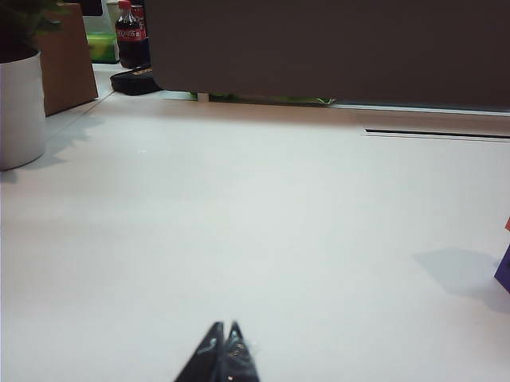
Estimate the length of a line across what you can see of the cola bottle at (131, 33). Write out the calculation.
Actual size ≈ 7.0 cm
Edge pixels: (116, 35), (141, 32)
Size in the image = √((141 − 116)² + (35 − 32)²) = 25 px
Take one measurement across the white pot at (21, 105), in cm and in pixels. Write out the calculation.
Actual size ≈ 13.8 cm
Edge pixels: (22, 60), (22, 164)
Size in the image = 164 − 60 = 104 px
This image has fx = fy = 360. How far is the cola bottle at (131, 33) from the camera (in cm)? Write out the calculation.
Depth = focal length × actual size ÷ size in the image = 360 × 7.0 ÷ 25 = 100.8 cm
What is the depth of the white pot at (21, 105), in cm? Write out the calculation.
Depth = focal length × actual size ÷ size in the image = 360 × 13.8 ÷ 104 = 47.8 cm
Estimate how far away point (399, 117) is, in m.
0.745
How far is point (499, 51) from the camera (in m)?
0.696
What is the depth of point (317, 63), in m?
0.721
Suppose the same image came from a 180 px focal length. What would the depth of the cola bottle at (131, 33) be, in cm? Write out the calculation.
Depth = focal length × actual size ÷ size in the image = 180 × 7.0 ÷ 25 = 50.4 cm
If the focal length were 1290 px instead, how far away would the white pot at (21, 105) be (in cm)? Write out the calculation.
Depth = focal length × actual size ÷ size in the image = 1290 × 13.8 ÷ 104 = 171.2 cm
